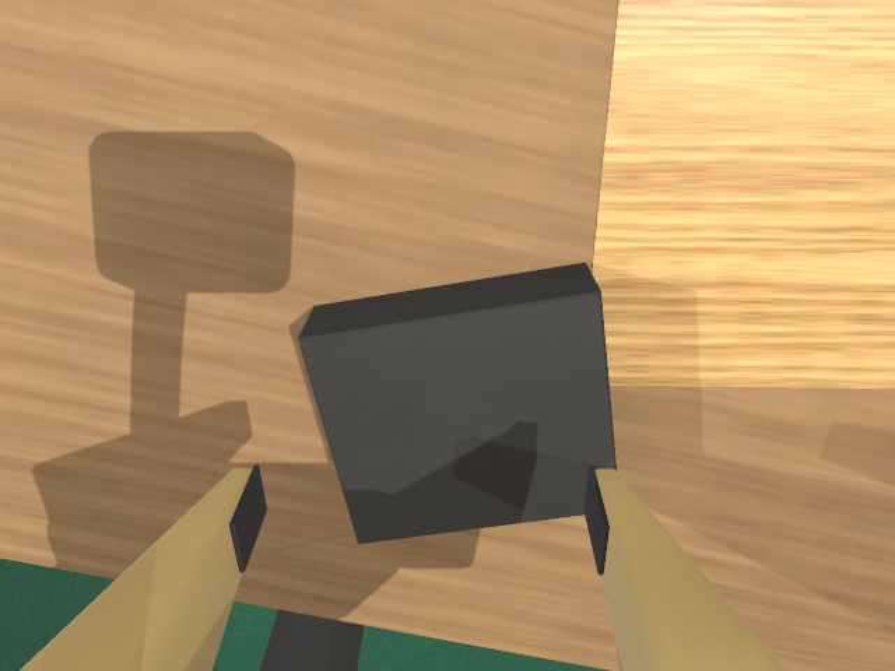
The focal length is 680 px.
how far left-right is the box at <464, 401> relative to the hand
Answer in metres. Right: 0.01 metres
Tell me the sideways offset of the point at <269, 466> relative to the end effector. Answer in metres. Left: 0.06 metres
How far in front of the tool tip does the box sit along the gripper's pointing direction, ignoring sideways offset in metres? 0.04 metres
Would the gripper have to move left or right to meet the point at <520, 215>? Right
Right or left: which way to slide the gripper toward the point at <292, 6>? Left
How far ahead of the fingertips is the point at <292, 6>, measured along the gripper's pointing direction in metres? 0.07 metres
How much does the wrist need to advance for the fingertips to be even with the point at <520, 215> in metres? 0.07 metres
